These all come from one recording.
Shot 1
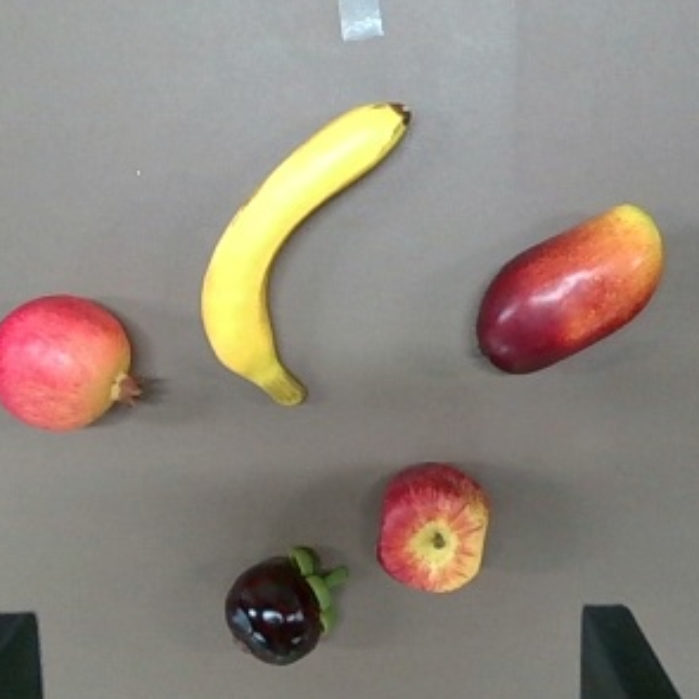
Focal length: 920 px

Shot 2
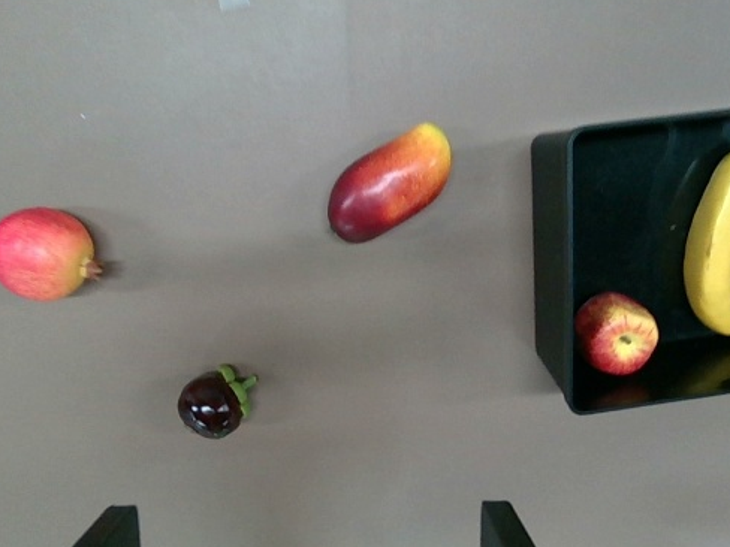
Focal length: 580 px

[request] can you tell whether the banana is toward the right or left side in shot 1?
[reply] Left
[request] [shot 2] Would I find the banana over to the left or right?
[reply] Right
